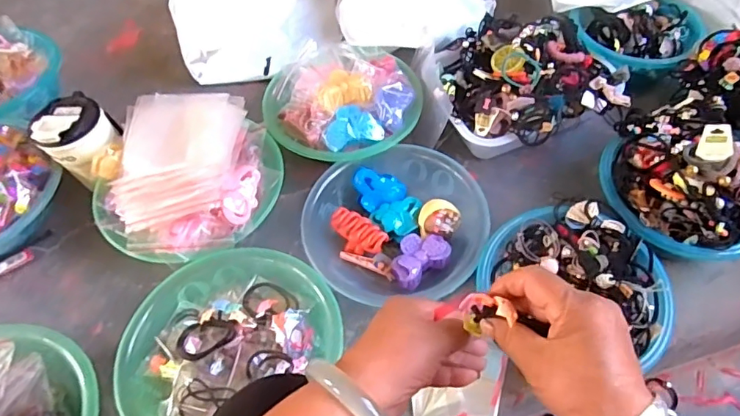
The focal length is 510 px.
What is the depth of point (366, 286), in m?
0.666
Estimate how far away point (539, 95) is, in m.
0.739
